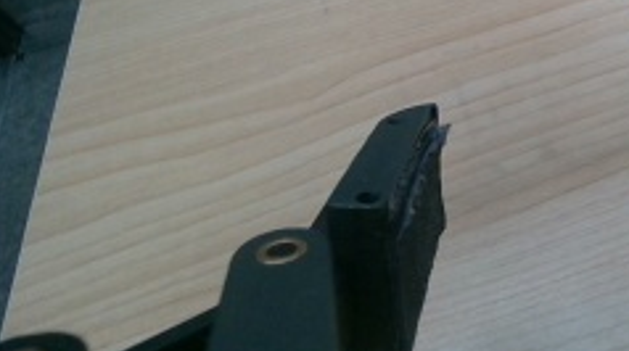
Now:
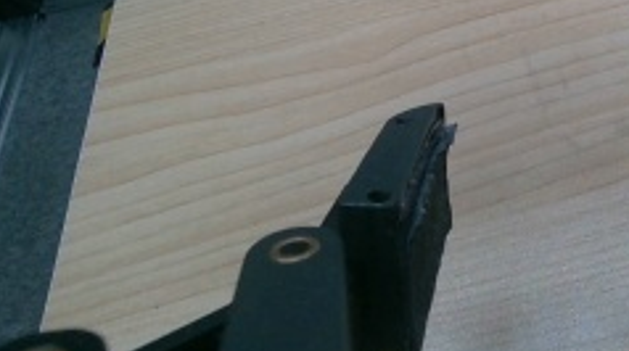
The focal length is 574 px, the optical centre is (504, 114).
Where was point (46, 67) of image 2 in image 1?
[25, 107]
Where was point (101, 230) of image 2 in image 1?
[53, 275]
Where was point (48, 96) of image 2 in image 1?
[29, 136]
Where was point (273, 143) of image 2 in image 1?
[218, 183]
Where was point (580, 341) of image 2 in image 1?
out of view
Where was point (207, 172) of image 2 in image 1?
[155, 214]
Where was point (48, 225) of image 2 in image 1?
hidden
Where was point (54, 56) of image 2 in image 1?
[33, 96]
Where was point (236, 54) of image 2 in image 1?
[185, 97]
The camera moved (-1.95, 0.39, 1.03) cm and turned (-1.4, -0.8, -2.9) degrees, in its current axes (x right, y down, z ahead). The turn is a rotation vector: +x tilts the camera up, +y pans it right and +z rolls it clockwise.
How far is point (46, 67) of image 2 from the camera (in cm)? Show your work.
In image 1: (25, 107)
Lens distortion: too large to triangulate
Depth by eye ~ 108.7 cm
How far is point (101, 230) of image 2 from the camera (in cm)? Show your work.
In image 1: (53, 275)
Lens distortion: too large to triangulate
Depth by eye ~ 16.2 cm
